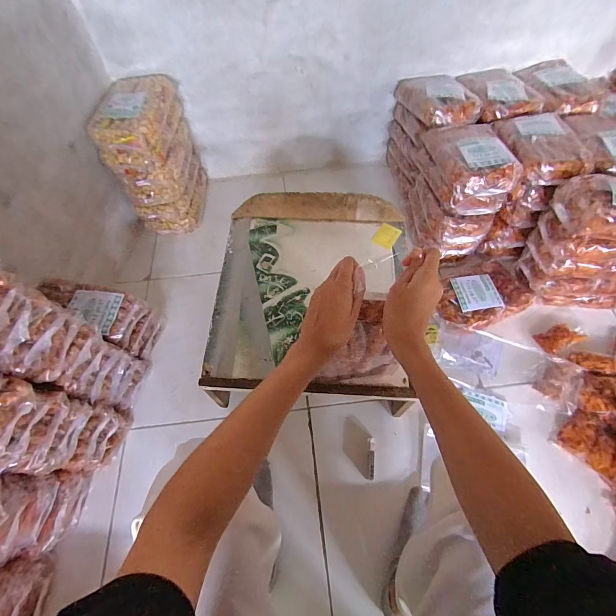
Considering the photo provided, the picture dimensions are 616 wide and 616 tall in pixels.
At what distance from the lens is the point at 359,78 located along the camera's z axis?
988 mm

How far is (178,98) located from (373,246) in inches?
27.26

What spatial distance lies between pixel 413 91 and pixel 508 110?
0.796 feet

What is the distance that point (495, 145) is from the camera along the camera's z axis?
2.528 ft

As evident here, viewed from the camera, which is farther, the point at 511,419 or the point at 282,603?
the point at 511,419

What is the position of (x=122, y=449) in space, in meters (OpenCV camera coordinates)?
(-0.386, 0.295, 0.715)

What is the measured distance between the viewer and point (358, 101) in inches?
41.27

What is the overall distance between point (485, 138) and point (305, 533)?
931 mm

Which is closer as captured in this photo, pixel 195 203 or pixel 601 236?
pixel 601 236

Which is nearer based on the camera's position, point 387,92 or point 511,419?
point 511,419

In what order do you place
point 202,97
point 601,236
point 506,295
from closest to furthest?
point 601,236 < point 506,295 < point 202,97

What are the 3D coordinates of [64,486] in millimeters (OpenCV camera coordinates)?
(-430, 316, 606)

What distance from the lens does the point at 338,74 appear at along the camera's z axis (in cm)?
97.1

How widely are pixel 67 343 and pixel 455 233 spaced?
0.829m

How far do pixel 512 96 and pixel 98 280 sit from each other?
1.163 m

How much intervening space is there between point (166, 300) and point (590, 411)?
1019 mm

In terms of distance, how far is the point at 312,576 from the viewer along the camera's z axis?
2.012 feet

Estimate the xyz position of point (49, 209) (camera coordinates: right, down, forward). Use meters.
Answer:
(-0.558, -0.214, 0.742)

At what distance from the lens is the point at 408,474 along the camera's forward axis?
0.692 m

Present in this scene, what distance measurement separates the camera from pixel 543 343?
81.8 cm

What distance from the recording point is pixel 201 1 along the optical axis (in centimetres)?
81.4

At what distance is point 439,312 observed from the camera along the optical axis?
847 mm

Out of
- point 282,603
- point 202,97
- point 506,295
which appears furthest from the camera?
point 202,97
